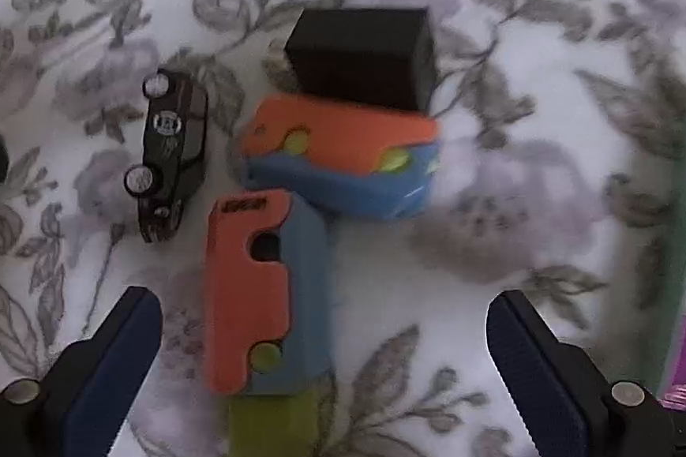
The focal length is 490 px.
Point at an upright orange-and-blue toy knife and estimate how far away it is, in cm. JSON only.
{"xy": [268, 290], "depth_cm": 15.1}
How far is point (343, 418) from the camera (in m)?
0.145
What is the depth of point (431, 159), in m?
0.164
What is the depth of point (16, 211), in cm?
21.8
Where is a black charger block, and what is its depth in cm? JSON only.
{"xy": [363, 58], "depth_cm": 16.7}
